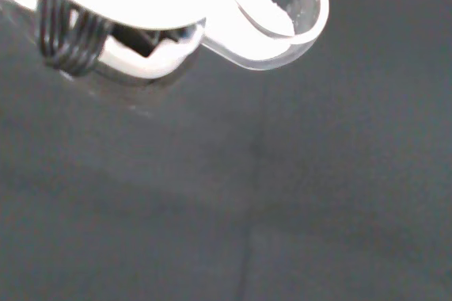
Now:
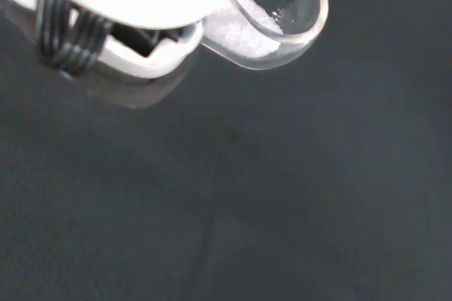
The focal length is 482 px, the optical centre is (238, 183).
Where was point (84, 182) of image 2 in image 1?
[104, 227]
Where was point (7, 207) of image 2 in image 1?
[33, 265]
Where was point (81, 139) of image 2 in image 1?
[94, 187]
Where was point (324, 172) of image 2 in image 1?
[367, 162]
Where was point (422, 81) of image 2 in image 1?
out of view
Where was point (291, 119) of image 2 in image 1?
[315, 118]
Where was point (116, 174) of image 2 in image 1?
[136, 213]
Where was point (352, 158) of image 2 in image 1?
[399, 140]
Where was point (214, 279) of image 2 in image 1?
[262, 295]
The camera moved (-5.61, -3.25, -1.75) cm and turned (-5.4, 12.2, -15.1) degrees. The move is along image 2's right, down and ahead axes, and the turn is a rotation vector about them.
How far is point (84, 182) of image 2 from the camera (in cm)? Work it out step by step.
In image 1: (104, 227)
Lens distortion: small
Corrected for the turn = (104, 227) rotated by (5.4, -12.2, 15.1) degrees = (-16, 130)
Disparity in x = -16 − 84 = -100 px
Pixels from centre = -16 − 238 = -254 px
Depth = (focal length × move right − pixels from centre × move ahead) / disparity = (482 × (-5.61) − (-254) × (-1.75)) / (-100) = (-2704.02 − 444.5) / (-100) = -3148.52 / (-100) = 31.5 cm
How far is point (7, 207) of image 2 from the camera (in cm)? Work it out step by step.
In image 1: (33, 265)
Lens distortion: small
Corrected for the turn = (33, 265) rotated by (5.4, -12.2, 15.1) degrees = (-110, 149)
Disparity in x = -110 − 7 = -117 px
Pixels from centre = -110 − 238 = -348 px
Depth = (focal length × move right − pixels from centre × move ahead) / disparity = (482 × (-5.61) − (-348) × (-1.75)) / (-117) = (-2704.02 − 609) / (-117) = -3313.02 / (-117) = 28.3 cm
